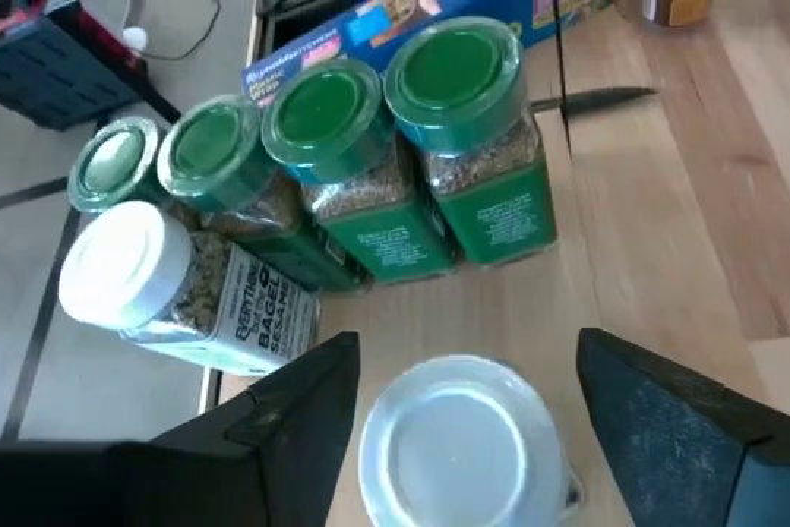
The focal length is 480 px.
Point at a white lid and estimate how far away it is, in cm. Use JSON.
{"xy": [128, 258], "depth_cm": 15.2}
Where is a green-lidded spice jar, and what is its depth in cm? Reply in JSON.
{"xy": [457, 82], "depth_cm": 14.3}
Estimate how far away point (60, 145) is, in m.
2.056
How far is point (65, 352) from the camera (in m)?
1.539
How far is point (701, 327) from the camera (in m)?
0.232
